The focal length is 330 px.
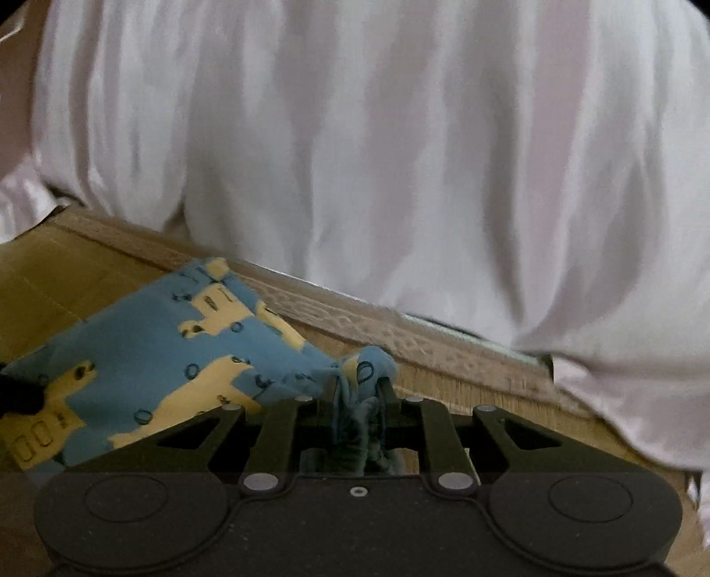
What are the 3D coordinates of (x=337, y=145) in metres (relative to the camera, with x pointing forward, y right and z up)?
(0.224, -0.017, 0.118)

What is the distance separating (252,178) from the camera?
0.25 meters

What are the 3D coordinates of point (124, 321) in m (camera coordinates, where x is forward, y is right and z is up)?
(0.175, -0.155, -0.010)

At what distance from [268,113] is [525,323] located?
0.27 metres

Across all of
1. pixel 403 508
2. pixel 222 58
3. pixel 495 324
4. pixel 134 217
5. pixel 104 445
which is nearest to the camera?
pixel 403 508

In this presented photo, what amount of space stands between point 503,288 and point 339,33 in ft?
0.77

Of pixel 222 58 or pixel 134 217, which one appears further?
pixel 134 217

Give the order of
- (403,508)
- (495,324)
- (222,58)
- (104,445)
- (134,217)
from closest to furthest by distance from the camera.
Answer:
(403,508) → (104,445) → (222,58) → (495,324) → (134,217)

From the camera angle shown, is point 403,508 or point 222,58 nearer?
point 403,508

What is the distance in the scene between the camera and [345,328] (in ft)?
0.87

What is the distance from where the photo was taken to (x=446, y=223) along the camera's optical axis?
24.4 centimetres

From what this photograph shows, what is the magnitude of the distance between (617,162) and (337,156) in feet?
0.69

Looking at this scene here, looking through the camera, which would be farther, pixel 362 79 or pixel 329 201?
pixel 329 201

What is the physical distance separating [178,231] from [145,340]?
0.17 meters

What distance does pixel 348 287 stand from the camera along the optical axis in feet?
0.97

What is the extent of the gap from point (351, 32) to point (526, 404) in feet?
1.03

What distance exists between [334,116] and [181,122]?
16.8 cm

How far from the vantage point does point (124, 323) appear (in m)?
0.17

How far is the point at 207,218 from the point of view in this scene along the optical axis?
0.28 meters

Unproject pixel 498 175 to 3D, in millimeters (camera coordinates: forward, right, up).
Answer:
(210, 98, 94)

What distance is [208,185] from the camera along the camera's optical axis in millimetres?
262

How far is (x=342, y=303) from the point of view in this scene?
0.29 meters

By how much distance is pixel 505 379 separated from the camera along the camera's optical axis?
259 mm
